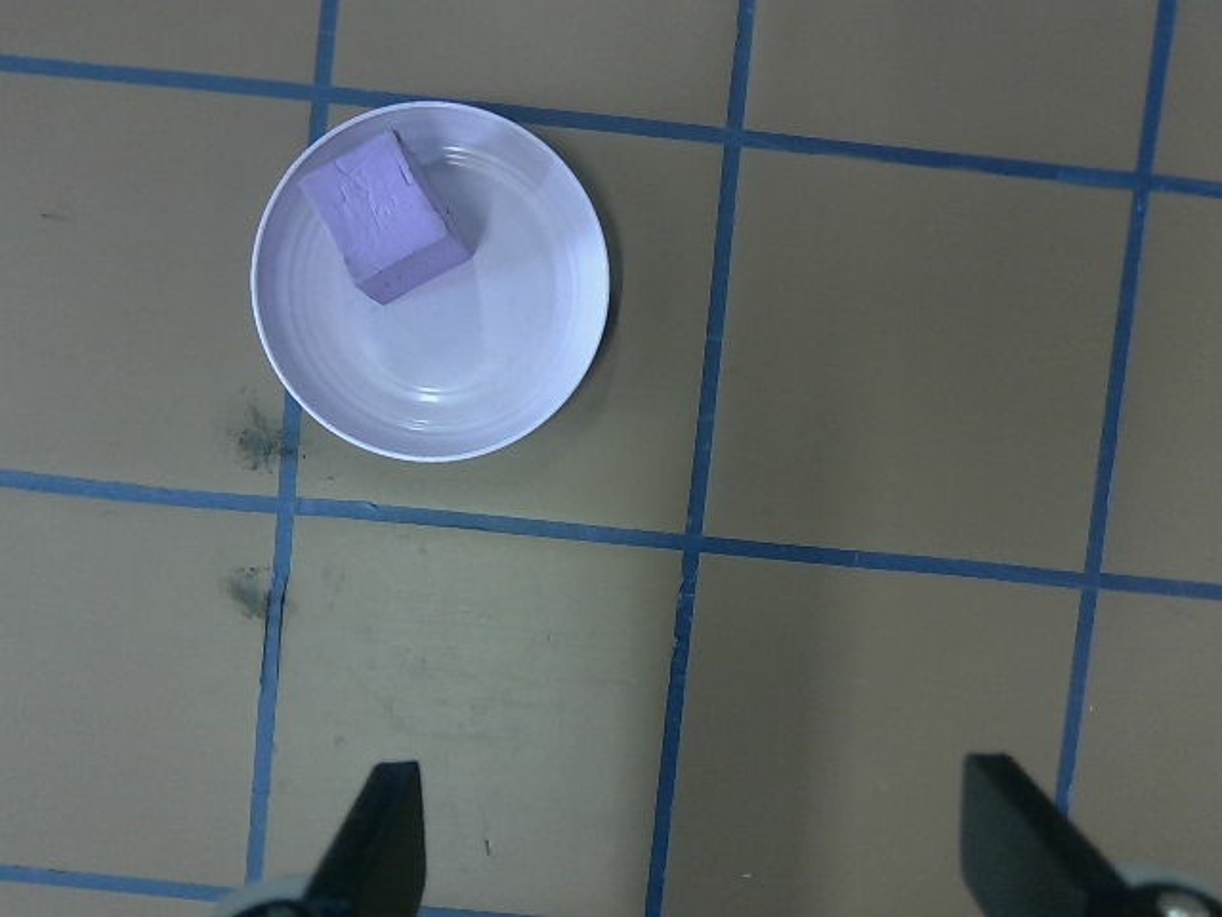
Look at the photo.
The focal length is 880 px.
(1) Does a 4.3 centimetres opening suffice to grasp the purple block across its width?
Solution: No
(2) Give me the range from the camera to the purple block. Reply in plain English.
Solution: I'd say 45.2 centimetres.
